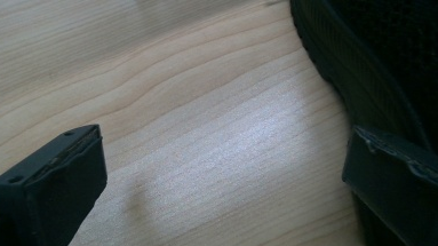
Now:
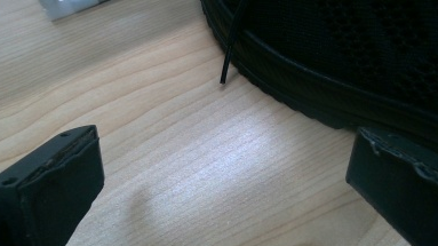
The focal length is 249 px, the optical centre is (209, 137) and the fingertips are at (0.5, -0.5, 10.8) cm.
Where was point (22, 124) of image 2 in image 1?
[116, 81]
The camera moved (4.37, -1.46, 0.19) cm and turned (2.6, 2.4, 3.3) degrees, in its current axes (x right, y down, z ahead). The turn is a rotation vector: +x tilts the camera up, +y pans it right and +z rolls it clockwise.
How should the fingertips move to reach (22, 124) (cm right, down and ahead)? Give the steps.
Match in image 1: (116, 81)
Lens distortion: small
Without the rotation = (116, 81) rotated by (-2.6, -2.4, -3.3) degrees = (102, 98)
Disparity in x = 102 - 22 = 80 px
Pixels from centre = 102 - 209 = -107 px
Depth = (focal length * move right - pixels from centre * move ahead) / disparity = (249 * 4.37 - (-107) * 0.19) / 80 = (1088.13 - (-20.33)) / 80 = 1108.46 / 80 = 13.9 cm
Right of the camera: about -10.6 cm
Down from the camera: about -0.8 cm
Offset = (right, down, depth) - fingertips = (-10.6, -0.8, 13.9) - (0.5, -0.5, 10.8) = (-11.1, -0.3, 3.1) cm
If I closed now, would that point be between the fingertips? no
